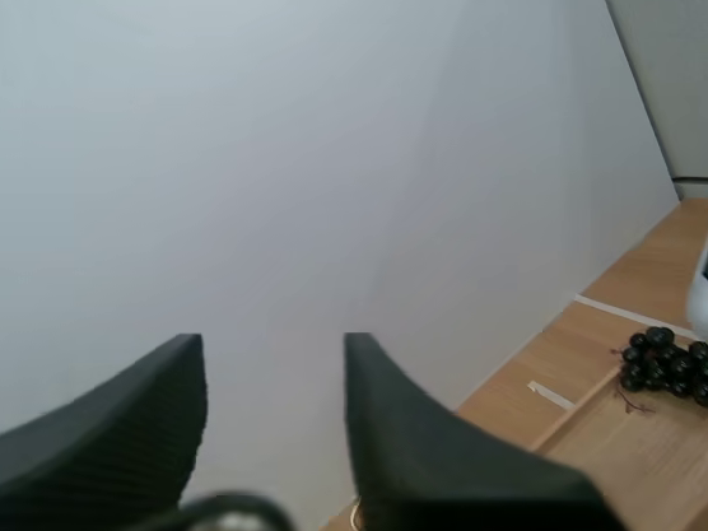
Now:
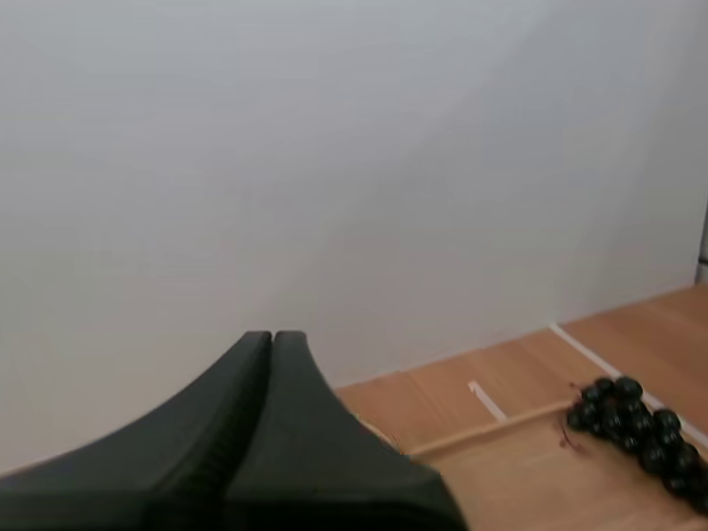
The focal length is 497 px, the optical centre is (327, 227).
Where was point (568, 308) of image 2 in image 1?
[583, 275]
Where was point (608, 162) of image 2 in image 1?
[554, 141]
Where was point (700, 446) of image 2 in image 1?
out of view
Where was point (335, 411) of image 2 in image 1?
on the gripper
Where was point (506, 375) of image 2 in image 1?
[556, 363]
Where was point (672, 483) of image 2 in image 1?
out of view
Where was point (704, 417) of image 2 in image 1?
out of view
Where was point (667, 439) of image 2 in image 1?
out of view
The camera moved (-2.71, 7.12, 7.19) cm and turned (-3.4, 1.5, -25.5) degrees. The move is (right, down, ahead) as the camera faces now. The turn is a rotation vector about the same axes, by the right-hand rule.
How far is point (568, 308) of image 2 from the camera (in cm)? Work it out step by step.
In image 1: (583, 275)
Lens distortion: small
With the camera's turn undone = (583, 275) rotated by (3.4, -1.5, 25.5) degrees = (527, 346)
Shift in x = 527 − 568 = -41 px
Pixels from centre = 527 − 327 = 200 px
Depth = (focal length × move right − pixels from centre × move ahead) ÷ shift = (497 × (-2.71) − 200 × 7.19) ÷ (-41) = (-1346.87 − 1438) ÷ (-41) = -2784.87 ÷ (-41) = 67.9 cm
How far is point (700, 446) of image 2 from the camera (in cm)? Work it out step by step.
In image 1: out of view, so can't triangulate
Depth ≈ 45.7 cm
